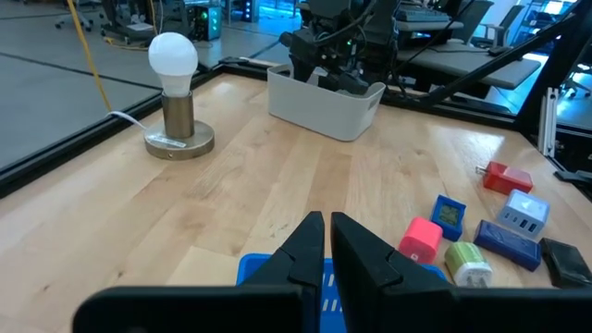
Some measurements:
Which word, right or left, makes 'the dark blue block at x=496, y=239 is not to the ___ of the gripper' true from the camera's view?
Left.
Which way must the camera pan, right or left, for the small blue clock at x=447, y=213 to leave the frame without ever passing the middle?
Left.
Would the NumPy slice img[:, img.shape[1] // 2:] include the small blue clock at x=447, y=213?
Yes.
